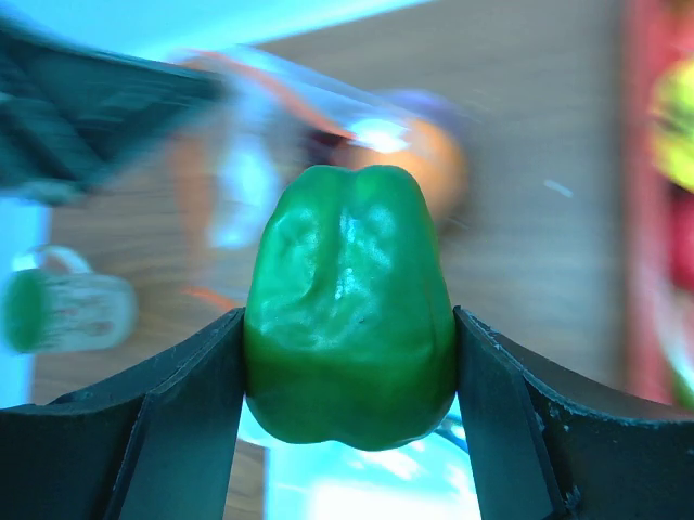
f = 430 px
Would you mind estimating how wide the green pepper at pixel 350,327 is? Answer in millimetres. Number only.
61

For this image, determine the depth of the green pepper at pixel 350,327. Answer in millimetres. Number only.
117

